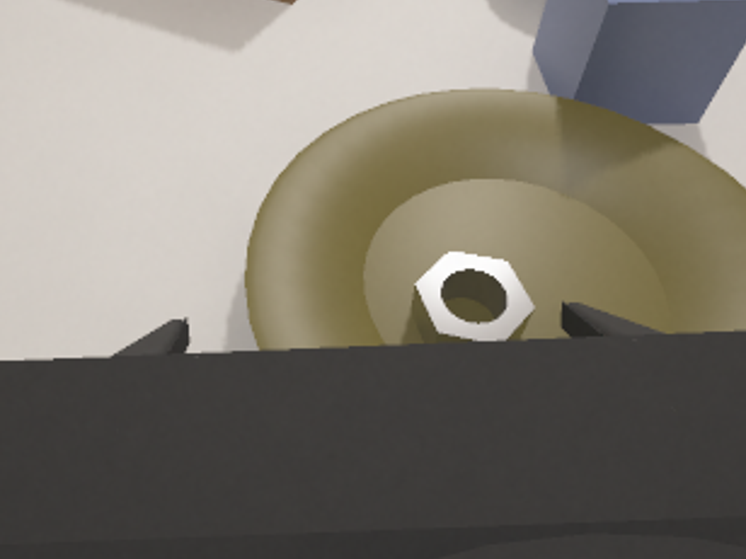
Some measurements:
horizontal and vertical TCP correction for the nut at 473,286 ... 2.8 cm to the right, then 0.7 cm up
jaw tips to the plate at 524,206 forward along the tool axis ... 3.9 cm
the block at 645,22 sideways distance from gripper ... 8.7 cm to the right
gap fingertips the spot at 645,98 ... 13.2 cm
the nut at 473,286 forward separation from the jaw tips along the gripper's pointing direction ... 0.9 cm
the block at 645,22 forward offset from the gripper tips along the gripper's pointing direction ... 5.0 cm
L/R of the plate at 524,206 w.r.t. gripper ... right
vertical error from the tool axis to the block at 645,22, wrist view ... 7.9 cm up
